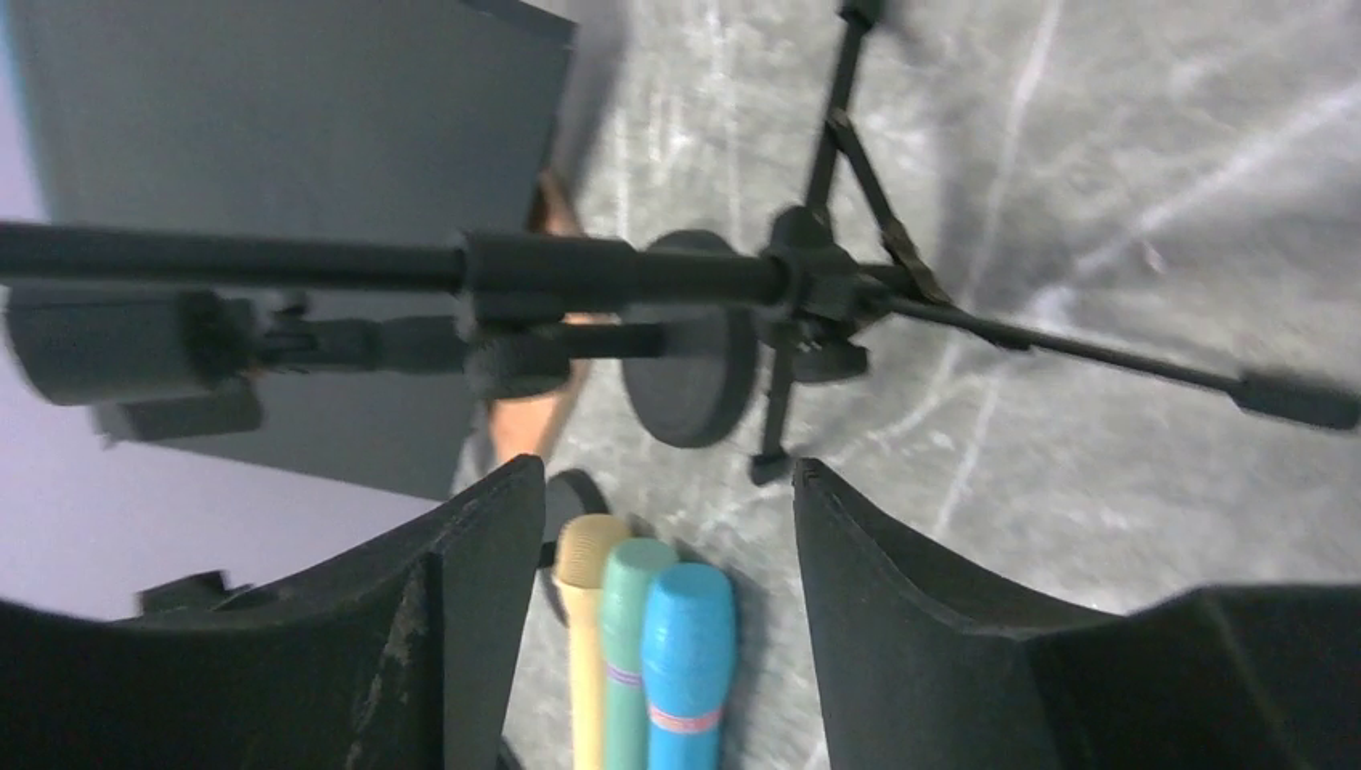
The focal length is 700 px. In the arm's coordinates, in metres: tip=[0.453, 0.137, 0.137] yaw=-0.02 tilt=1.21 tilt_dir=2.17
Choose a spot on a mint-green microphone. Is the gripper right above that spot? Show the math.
Mint-green microphone: at (639, 557)
Going straight down, the gripper lands at: (1007, 440)
Error right in the picture ~ -0.185 m
Error up in the picture ~ -0.072 m
Picture right, in the arm's axes = (cos(yaw), sin(yaw)) = (cos(-0.02), sin(-0.02)) = (1.000, -0.020)
Picture up, in the arm's axes = (-sin(yaw), cos(yaw)) = (0.020, 1.000)
Move = error right * picture right + error up * picture up = -0.185 * (1.000, -0.020) + (-0.072) * (0.020, 1.000) = (-0.186, -0.068) m
New position = tip + move = (0.453, 0.137) + (-0.186, -0.068) = (0.267, 0.069) m
Length of the move = sqrt((-0.186)**2 + (-0.068)**2) = 0.198 m
Lined up (within 0.02 m)? 0.198 >= 0.02, so no
